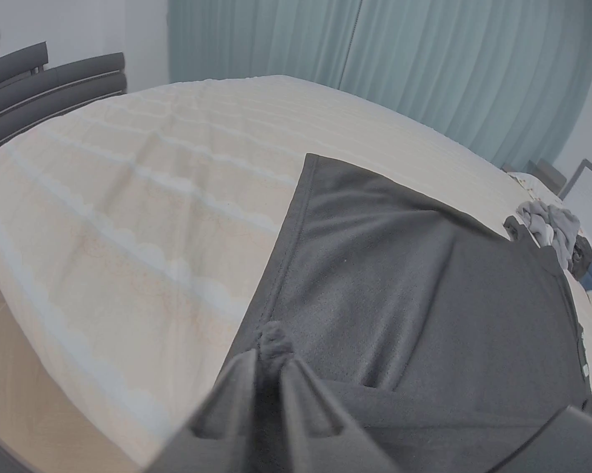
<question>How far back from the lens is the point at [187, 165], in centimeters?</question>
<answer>21</answer>
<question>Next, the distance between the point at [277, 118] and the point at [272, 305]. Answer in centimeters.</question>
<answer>38</answer>
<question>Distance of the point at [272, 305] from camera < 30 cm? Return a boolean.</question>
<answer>true</answer>
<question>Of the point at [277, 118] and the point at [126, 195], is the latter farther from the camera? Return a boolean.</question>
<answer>false</answer>
